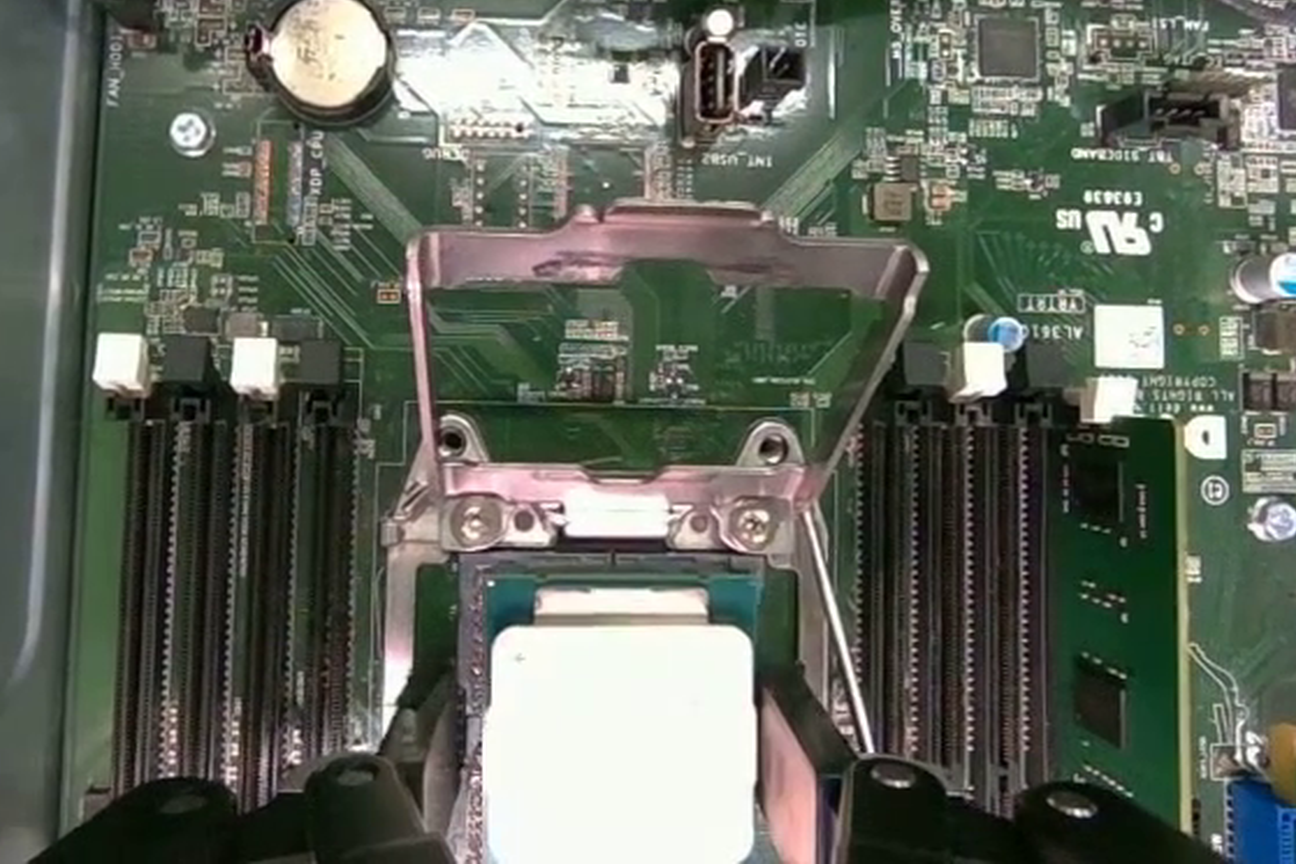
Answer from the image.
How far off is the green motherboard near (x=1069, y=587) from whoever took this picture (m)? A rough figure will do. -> Estimated at 0.15 m.
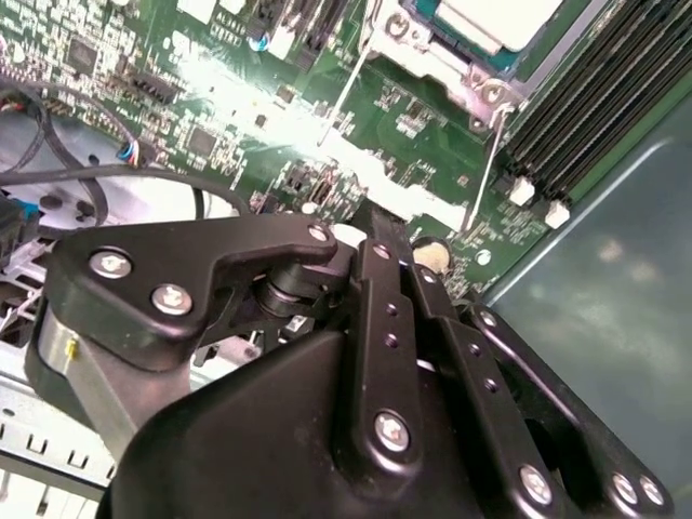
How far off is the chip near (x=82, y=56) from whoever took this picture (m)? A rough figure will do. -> Estimated at 0.18 m.
